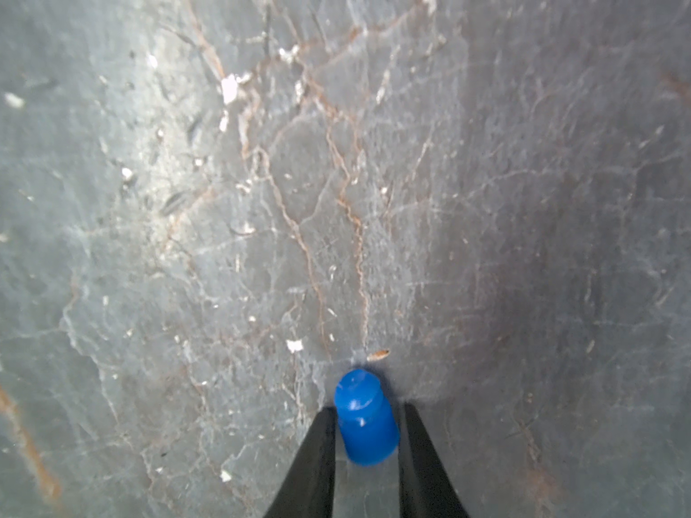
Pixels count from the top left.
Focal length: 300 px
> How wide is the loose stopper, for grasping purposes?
1.7cm.
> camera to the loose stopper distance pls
8.7cm.
